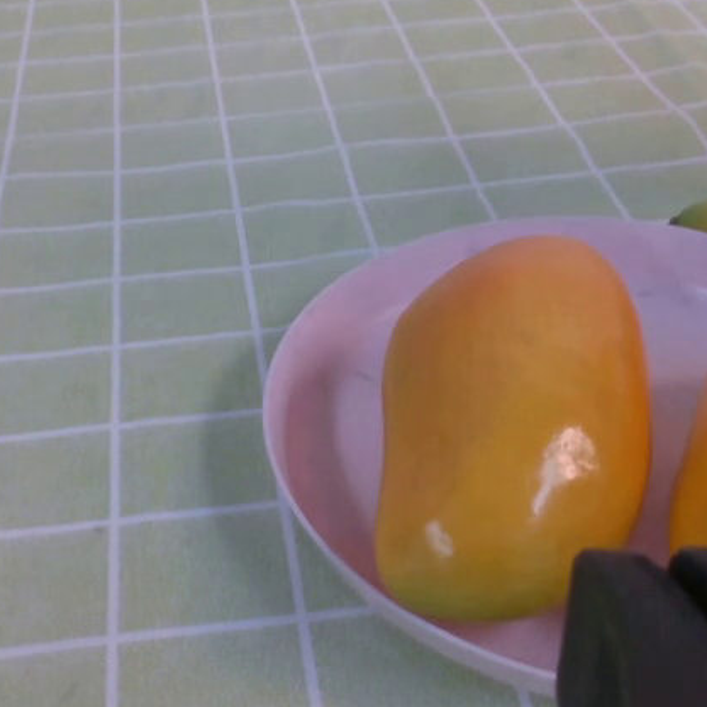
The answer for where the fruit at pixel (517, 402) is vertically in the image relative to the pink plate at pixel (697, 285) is down.
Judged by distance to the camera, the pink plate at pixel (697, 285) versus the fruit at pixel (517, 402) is farther.
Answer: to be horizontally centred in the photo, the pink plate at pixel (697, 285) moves left.
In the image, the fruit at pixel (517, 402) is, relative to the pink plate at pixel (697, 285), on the left.
